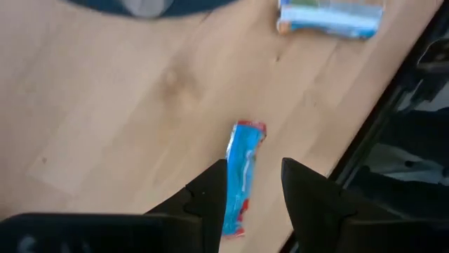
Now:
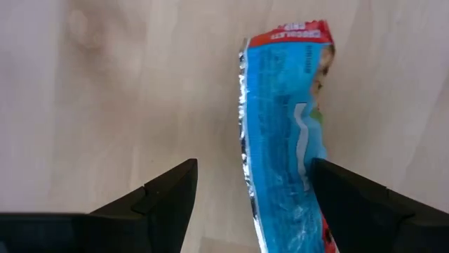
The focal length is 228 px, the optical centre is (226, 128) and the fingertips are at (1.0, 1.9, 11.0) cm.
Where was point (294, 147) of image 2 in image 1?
[243, 169]
